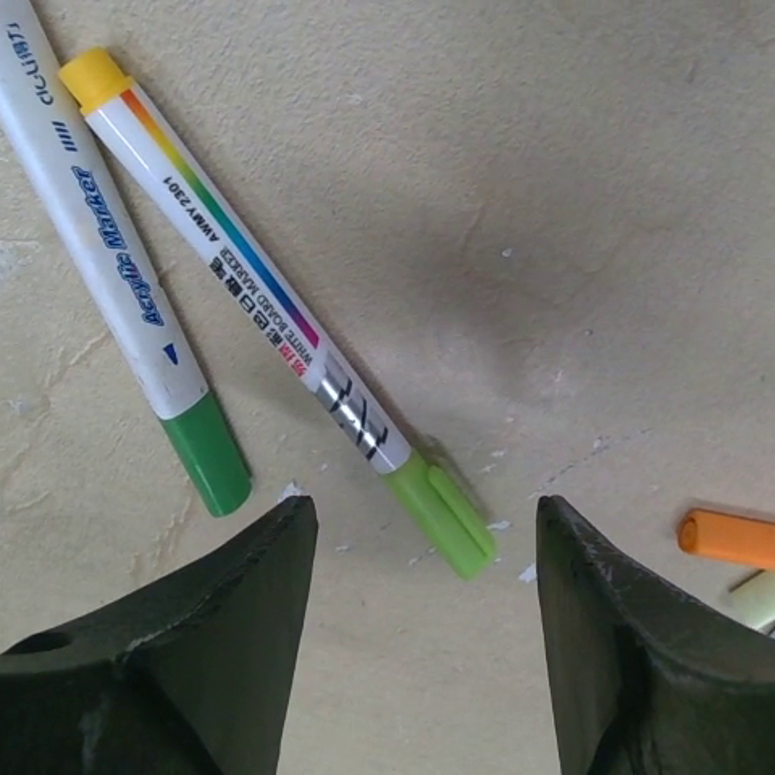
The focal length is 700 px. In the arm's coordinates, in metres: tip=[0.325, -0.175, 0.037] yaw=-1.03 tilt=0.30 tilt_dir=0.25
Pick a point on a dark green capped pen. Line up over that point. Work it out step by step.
Dark green capped pen: pixel (102, 244)
Going straight down, the gripper lands at: (426, 455)
Gap right in the picture ≈ -0.059 m
Gap up in the picture ≈ 0.054 m
Picture right, in the arm's axes = (cos(yaw), sin(yaw)) = (cos(-1.03), sin(-1.03)) = (0.515, -0.857)
Picture up, in the arm's axes = (-sin(yaw), cos(yaw)) = (0.857, 0.515)
Move = gap right × picture right + gap up × picture up = -0.059 × (0.515, -0.857) + 0.054 × (0.857, 0.515) = (0.016, 0.078) m
Goal = tip + move = (0.325, -0.175) + (0.016, 0.078) = (0.341, -0.097) m
Distance to move = √(0.016² + 0.078²) = 0.080 m
Lined up already (within 0.02 m)? 0.080 ≥ 0.02, so no
